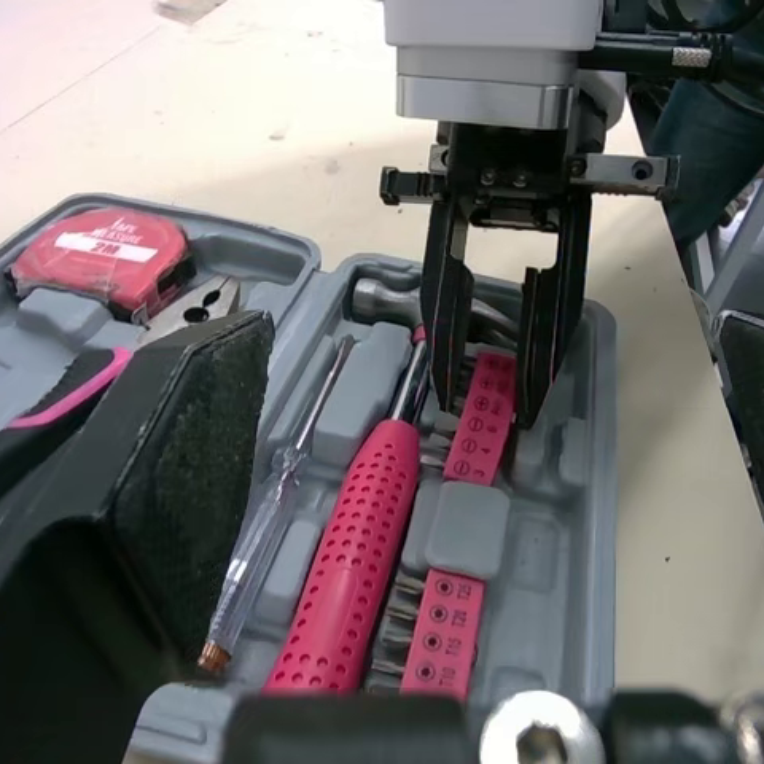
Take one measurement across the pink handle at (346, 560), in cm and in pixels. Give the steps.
Actual span ~ 2.1 cm
Opposite edges: (317, 549), (388, 577)
Span in pixels = sqrt((388 - 317)**2 + (577 - 549)**2) = 76 px
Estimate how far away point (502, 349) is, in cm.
23.6
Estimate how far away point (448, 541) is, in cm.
17.5
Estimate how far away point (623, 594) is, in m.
0.19
